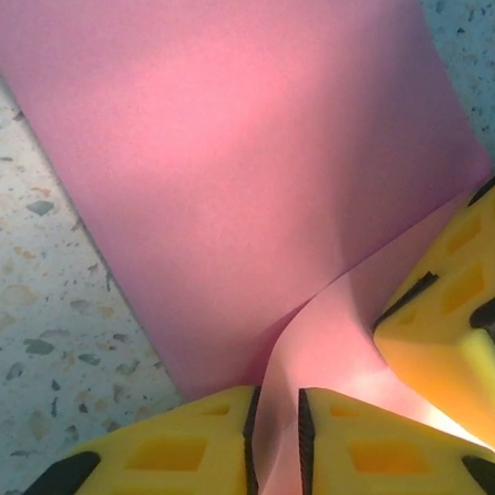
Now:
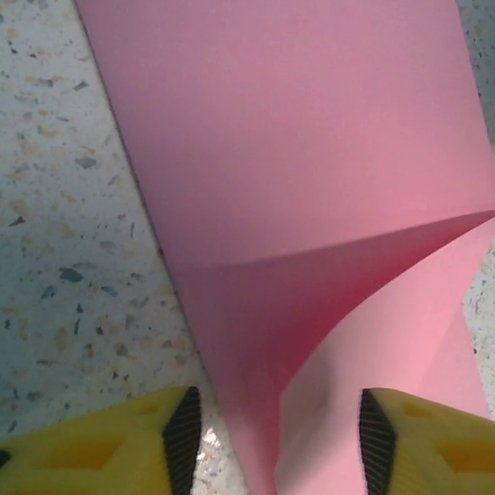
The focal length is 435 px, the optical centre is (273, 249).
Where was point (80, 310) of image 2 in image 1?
[56, 388]
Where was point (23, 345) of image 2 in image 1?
out of view
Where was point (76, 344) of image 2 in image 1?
[56, 428]
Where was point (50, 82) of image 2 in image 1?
out of view
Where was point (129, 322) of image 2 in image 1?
[118, 393]
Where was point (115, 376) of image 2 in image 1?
hidden
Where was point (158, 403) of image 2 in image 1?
on the gripper
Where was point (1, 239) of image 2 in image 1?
out of view
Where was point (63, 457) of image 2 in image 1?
on the gripper
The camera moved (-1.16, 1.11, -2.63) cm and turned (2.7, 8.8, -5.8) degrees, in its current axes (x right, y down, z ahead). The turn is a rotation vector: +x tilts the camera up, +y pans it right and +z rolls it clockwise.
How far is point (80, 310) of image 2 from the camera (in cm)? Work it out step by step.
In image 1: (56, 388)
Lens distortion: small
With the camera's turn undone = (56, 388) rotated by (-2.7, -8.8, 5.8) degrees = (-56, 397)
Disparity in x = -56 - 80 = -136 px
Pixels from centre = -56 - 273 = -329 px
Depth = (focal length * move right - pixels from centre * move ahead) / disparity = (435 * (-1.16) - (-329) * (-2.63)) / (-136) = (-504.6 - 865.27) / (-136) = -1369.87 / (-136) = 10.1 cm
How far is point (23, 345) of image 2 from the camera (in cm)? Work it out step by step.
In image 1: out of view, so can't triangulate
Estimated depth ~ 9.5 cm
